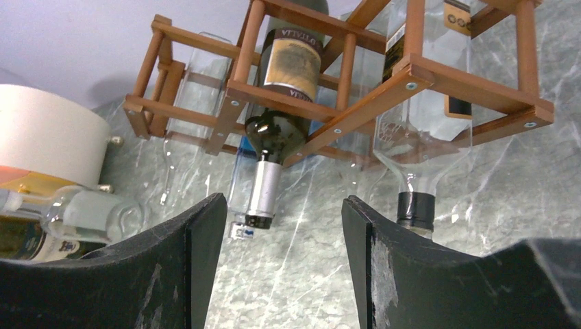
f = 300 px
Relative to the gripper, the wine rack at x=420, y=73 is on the right.
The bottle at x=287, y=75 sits 20.1 centimetres from the gripper's fingertips.
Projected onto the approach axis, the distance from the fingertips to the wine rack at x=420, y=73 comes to 8.8 centimetres.
